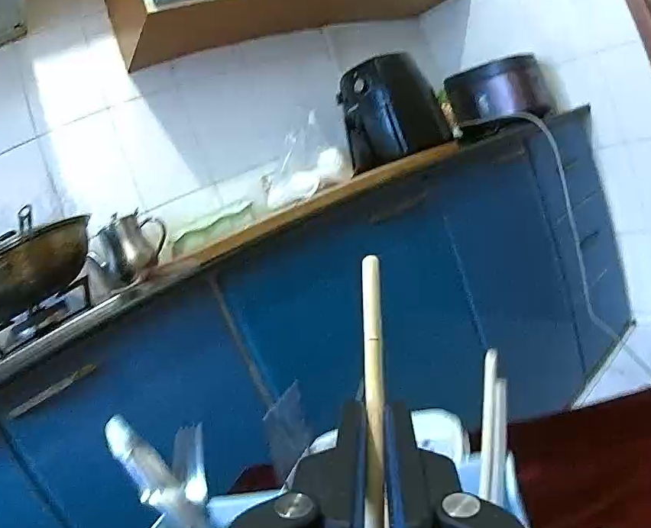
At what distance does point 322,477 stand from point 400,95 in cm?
113.9

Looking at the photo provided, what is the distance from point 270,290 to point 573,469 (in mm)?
512

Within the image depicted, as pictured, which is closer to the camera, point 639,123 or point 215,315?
point 215,315

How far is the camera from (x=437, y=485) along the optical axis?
8.4 centimetres

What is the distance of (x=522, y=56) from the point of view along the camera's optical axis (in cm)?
118.9

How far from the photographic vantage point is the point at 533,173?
1103 mm

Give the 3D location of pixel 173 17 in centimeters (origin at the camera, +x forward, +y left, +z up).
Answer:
(90.7, 35.0, 55.3)

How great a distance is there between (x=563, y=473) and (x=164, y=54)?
123.6 cm

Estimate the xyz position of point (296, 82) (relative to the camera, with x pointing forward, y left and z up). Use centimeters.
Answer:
(134.5, 9.7, 55.1)

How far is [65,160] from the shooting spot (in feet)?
3.313

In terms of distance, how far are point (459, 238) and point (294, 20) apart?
2.699ft

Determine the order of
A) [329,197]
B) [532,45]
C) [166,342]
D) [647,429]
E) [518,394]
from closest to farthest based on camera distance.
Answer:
[647,429] → [166,342] → [329,197] → [518,394] → [532,45]

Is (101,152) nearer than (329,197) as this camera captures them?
No

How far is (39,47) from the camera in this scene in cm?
96.5

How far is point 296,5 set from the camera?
1136 millimetres

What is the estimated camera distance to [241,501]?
23.2cm

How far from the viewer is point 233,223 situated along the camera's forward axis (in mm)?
1122

